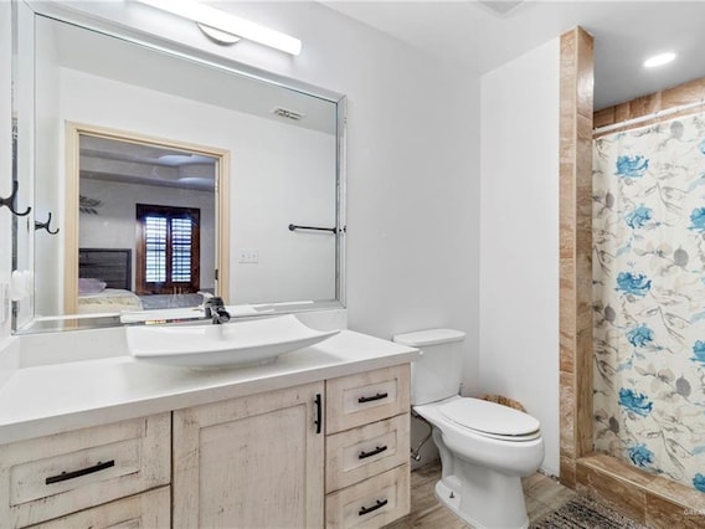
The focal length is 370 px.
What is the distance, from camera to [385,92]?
1.96 m

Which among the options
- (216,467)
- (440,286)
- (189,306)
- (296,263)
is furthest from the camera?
(440,286)

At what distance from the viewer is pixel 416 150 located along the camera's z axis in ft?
6.79

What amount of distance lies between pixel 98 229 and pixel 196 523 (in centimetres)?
99

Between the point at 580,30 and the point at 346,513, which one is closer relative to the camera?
the point at 346,513

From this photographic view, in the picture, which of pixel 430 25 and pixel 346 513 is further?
pixel 430 25

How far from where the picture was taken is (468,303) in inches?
91.1

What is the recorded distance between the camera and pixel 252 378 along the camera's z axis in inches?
41.1

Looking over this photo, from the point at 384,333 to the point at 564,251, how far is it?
1.03 meters

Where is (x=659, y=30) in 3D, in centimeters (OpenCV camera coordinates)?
(160, -122, 191)

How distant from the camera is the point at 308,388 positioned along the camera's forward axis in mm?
1134

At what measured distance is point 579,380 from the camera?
1.87 m

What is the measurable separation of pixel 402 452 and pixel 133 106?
5.26 ft

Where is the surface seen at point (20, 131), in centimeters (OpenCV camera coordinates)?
(-101, -41, 115)

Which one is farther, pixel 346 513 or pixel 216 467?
pixel 346 513

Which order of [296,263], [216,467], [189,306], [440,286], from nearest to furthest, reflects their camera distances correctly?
[216,467] → [189,306] → [296,263] → [440,286]

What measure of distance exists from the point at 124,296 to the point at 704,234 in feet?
8.40

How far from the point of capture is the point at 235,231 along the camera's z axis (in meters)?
1.58

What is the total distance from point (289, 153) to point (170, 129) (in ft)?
1.66

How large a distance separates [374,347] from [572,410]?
1188 millimetres

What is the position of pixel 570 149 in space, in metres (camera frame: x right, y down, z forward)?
(1.13, -0.59, 1.90)

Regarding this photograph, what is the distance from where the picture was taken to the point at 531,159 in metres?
2.08

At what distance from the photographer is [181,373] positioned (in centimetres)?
109
